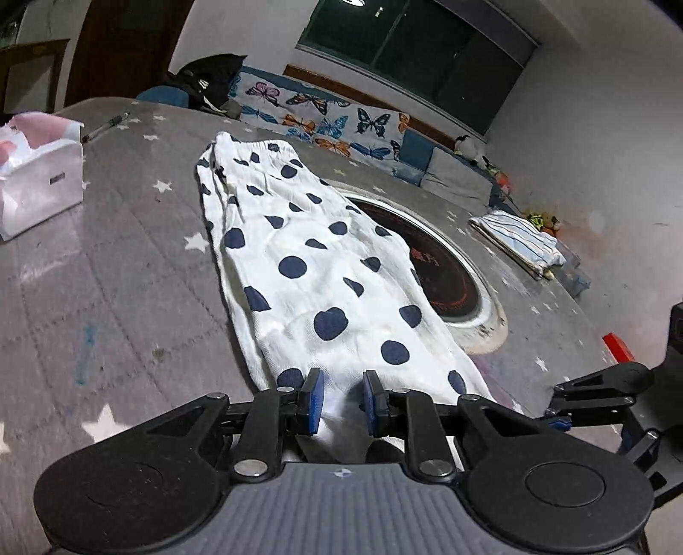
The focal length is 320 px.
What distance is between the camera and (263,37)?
1.428 meters

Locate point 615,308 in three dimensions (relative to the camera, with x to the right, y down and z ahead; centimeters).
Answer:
(159.3, 6.6, 136.4)

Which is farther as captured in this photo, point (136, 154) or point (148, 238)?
point (136, 154)

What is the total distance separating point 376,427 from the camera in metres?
0.100

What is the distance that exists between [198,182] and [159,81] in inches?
55.75

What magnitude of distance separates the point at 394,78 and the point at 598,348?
2692 millimetres

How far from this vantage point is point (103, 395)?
0.360 ft

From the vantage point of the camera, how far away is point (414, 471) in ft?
0.195

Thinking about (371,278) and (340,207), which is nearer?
(371,278)

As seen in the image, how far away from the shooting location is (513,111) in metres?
2.321

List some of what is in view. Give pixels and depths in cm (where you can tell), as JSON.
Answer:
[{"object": "white box", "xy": [38, 179]}, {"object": "pen", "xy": [104, 126], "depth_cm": 28.8}, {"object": "folded striped cloth", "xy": [516, 243], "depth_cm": 60.7}, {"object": "round dark burner", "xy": [443, 273], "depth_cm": 37.8}]

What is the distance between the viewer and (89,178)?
21.0 centimetres

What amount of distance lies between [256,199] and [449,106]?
300.5 centimetres

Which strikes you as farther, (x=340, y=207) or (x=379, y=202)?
(x=379, y=202)

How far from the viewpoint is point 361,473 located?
0.200 feet

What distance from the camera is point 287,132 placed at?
155.9cm

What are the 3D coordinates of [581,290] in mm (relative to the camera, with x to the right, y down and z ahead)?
(1469, -48, 1582)

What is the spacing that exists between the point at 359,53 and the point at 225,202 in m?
2.697
